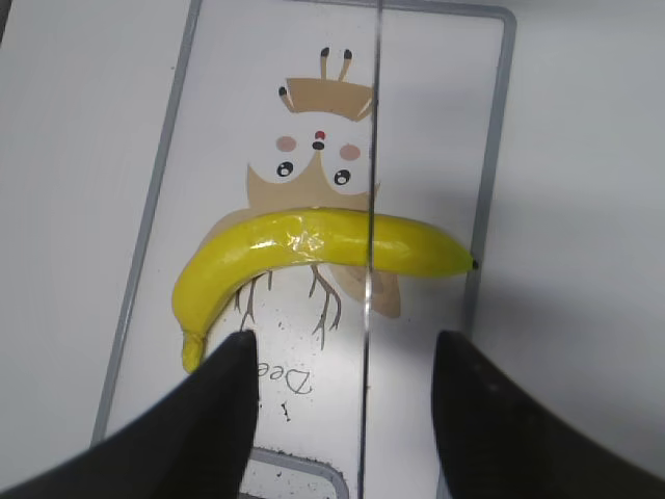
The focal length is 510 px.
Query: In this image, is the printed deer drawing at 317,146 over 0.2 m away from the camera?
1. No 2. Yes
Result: 2
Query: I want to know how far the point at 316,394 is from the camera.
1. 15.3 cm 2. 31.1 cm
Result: 2
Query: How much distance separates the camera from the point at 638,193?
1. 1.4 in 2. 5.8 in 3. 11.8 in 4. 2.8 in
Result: 3
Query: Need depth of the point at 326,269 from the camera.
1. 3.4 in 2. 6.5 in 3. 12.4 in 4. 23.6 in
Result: 3
